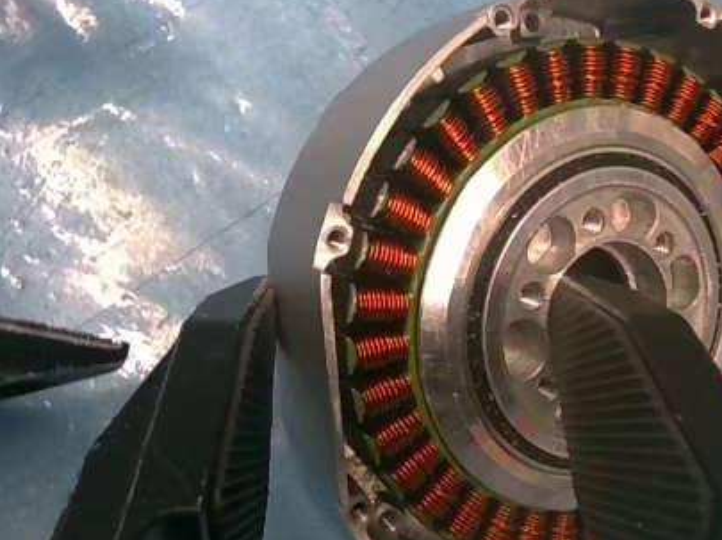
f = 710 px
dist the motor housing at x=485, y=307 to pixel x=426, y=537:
4 centimeters
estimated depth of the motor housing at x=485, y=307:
10 centimeters
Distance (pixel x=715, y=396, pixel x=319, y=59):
11 centimeters
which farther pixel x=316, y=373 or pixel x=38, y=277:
pixel x=38, y=277
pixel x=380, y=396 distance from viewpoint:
10 centimeters
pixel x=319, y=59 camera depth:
15 centimeters
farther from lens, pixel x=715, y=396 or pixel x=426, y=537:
pixel x=426, y=537
